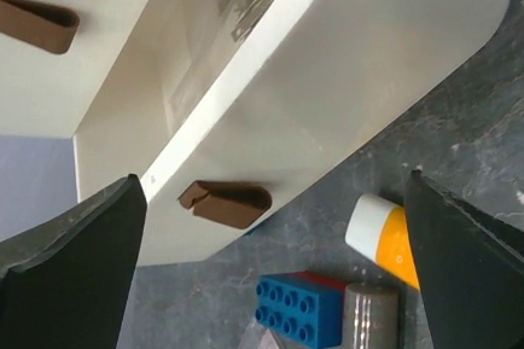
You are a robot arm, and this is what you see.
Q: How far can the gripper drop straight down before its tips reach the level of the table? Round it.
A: 6 inches
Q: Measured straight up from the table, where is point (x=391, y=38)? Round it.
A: 5 inches
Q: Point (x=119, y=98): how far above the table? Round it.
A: 5 inches
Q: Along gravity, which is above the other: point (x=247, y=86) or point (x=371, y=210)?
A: point (x=247, y=86)
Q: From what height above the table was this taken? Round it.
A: 9 inches
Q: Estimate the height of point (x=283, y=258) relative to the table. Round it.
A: 0 inches
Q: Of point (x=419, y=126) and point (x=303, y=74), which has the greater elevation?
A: point (x=303, y=74)
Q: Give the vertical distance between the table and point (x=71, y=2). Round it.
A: 7 inches
